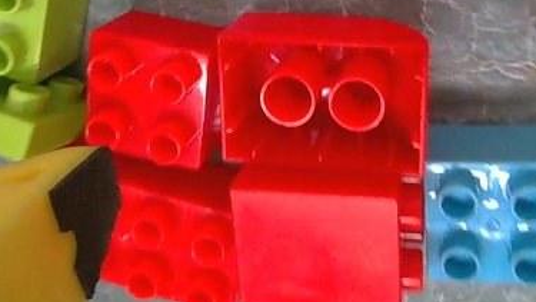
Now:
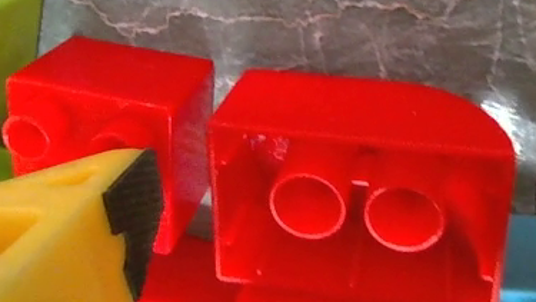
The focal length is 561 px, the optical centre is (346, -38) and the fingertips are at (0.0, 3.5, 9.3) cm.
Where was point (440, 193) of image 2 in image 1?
[381, 84]
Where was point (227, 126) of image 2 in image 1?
[230, 38]
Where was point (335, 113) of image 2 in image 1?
[307, 32]
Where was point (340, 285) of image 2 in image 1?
[313, 160]
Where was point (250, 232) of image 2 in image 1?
[247, 125]
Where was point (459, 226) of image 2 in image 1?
[395, 108]
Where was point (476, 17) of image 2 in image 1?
out of view
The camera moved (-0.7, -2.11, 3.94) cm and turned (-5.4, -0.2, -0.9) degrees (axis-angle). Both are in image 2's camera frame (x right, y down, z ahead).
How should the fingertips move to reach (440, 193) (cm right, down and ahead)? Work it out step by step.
In image 1: (381, 84)
Lens distortion: small
Corrected for the turn = (381, 84) rotated by (5.4, 0.2, 0.9) degrees = (381, 30)
Shift in y = 30 - 193 = -163 px
Pixels from centre = 30 - (-38) = 68 px
Depth = (focal length * move down - pixels from centre * move ahead) / shift = (561 * (-2.11) - 68 * 3.94) / (-163) = (-1183.71 - 267.92) / (-163) = -1451.63 / (-163) = 8.9 cm
Right of the camera = (x - centre x) * depth / focal length = (440 - 346) * 8.9 / 561 = 1.5 cm
Down from the camera = (y - centre y) * depth / focal length = (193 - (-38)) * 8.9 / 561 = 3.7 cm
From the fingertips = (right, down, depth) - fingertips = (1.5, 3.7, 8.9) - (0.0, 3.5, 9.3) = (1.5, 0.2, -0.4) cm
Is that point where the fingertips would close? yes
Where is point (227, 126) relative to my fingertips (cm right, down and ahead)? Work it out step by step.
In image 1: (230, 38)
Lens distortion: small
Corrected for the turn = (230, 38) rotated by (5.4, 0.2, 0.9) degrees = (232, -17)
Shift in y = -17 - 126 = -143 px
Pixels from centre = -17 - (-38) = 21 px
Depth = (focal length * move down - pixels from centre * move ahead) / shift = (561 * (-2.11) - 21 * 3.94) / (-143) = (-1183.71 - 82.74) / (-143) = -1266.45 / (-143) = 8.9 cm
Right of the camera = (x - centre x) * depth / focal length = (227 - 346) * 8.9 / 561 = -1.9 cm
Down from the camera = (y - centre y) * depth / focal length = (126 - (-38)) * 8.9 / 561 = 2.6 cm
From the fingertips = (right, down, depth) - fingertips = (-1.9, 2.6, 8.9) - (0.0, 3.5, 9.3) = (-1.9, -0.9, -0.4) cm
Is that point where the fingertips would close? maybe
